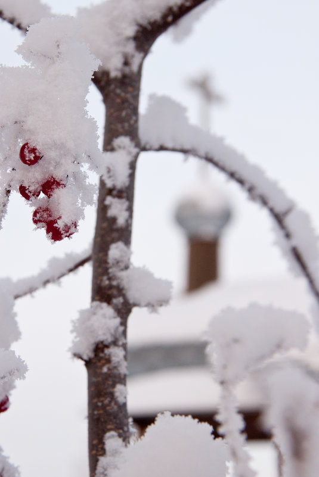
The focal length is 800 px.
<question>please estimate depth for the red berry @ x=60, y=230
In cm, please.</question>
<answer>26.5 cm</answer>
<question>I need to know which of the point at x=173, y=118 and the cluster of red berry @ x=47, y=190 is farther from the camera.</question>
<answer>the point at x=173, y=118</answer>
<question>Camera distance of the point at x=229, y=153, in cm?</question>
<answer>38.7 cm</answer>
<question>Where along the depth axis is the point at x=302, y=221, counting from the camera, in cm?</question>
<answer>39.3 cm</answer>
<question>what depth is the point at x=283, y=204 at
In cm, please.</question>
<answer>38.8 cm</answer>
